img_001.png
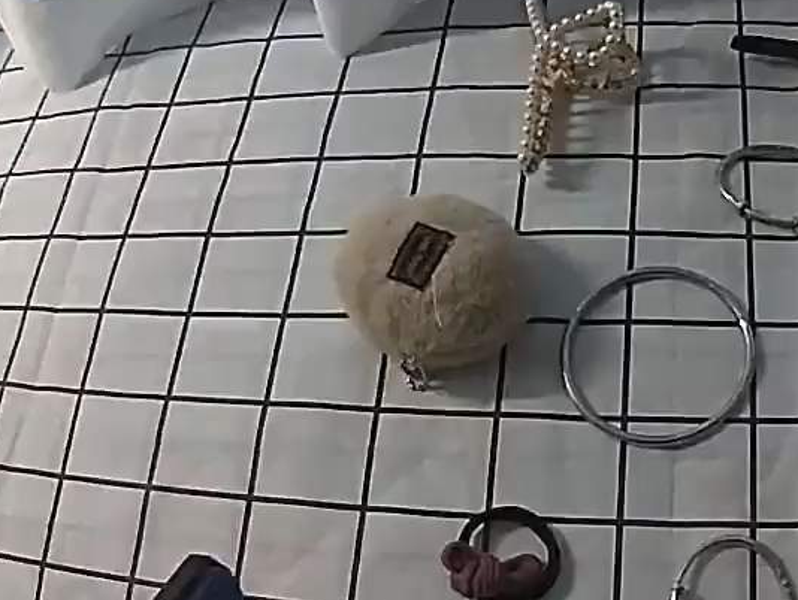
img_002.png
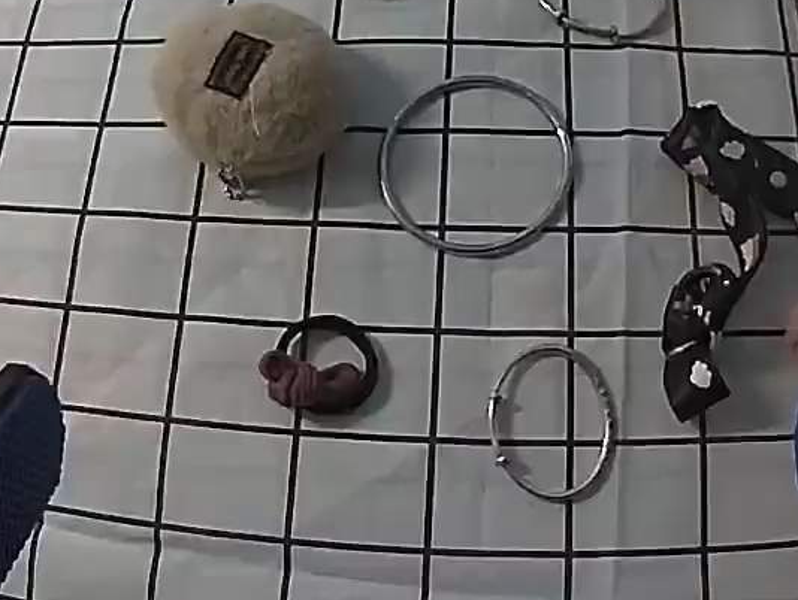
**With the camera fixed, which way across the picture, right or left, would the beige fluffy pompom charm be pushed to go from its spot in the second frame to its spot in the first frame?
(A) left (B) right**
B

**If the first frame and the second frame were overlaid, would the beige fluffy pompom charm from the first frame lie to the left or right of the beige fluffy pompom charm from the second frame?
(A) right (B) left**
A

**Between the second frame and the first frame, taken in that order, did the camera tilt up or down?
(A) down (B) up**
B

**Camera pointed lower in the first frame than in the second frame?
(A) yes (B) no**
B

